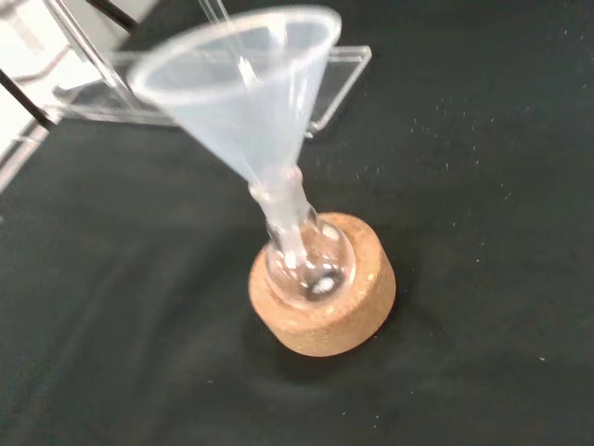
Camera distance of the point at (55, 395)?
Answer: 38.2 centimeters
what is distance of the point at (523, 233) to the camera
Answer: 31.5 centimeters
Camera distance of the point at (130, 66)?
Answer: 67.9 centimeters
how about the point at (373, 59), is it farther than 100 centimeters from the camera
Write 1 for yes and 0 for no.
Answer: 0
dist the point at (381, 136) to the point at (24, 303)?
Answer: 31.4 centimeters
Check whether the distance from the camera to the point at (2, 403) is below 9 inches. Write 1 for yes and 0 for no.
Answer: 0
